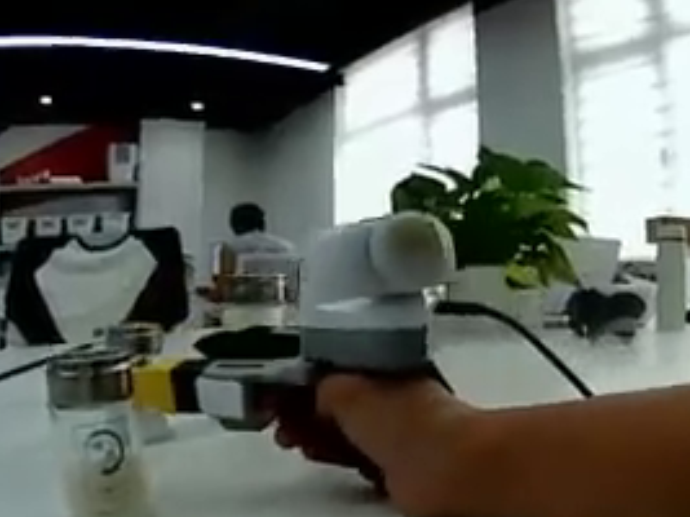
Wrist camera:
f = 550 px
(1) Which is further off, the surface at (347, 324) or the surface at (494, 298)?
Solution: the surface at (494, 298)
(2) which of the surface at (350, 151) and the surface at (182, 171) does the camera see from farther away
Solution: the surface at (182, 171)
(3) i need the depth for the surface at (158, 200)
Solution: 5.1 metres
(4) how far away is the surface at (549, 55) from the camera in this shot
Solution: 2.7 metres
